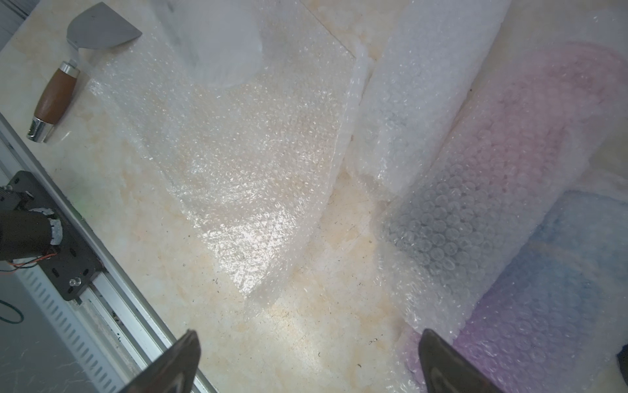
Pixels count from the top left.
1. Can you tell how far point [256, 18] is from the camera? [centimetres]
31.1
2. the depth at point [254, 226]? [centimetres]
30.0
3. Roughly how far is point [217, 82] from point [197, 215] in the actual scene? [centimetres]
17.9
4. In this picture, how far from the camera is point [553, 364]? [centimetres]
16.9
5. Figure out whether point [551, 122] or point [197, 215] is nearer the camera.
point [551, 122]
6. Quick one: depth of point [294, 163]? [centimetres]
29.5
